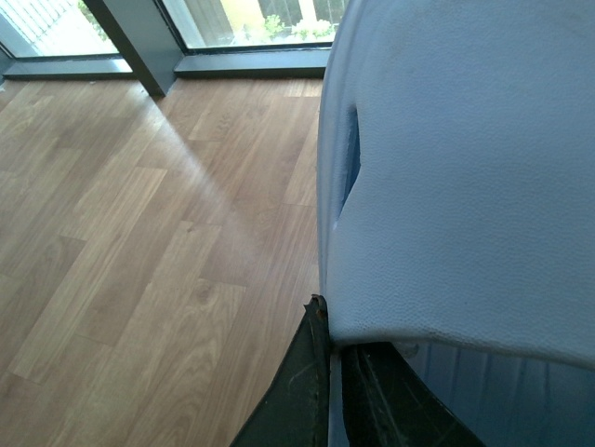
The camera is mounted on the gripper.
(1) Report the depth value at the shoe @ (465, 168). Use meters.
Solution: 0.069m
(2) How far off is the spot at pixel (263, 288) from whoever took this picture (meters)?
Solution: 0.680m
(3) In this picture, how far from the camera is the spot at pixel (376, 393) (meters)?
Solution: 0.065m
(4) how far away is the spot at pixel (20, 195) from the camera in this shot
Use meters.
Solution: 1.056m
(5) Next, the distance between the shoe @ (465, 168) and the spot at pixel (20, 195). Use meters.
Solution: 1.289m
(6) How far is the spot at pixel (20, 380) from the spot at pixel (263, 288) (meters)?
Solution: 0.518m
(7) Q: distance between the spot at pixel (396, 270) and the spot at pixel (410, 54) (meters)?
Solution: 0.048m
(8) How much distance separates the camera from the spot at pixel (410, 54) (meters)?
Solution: 0.082m
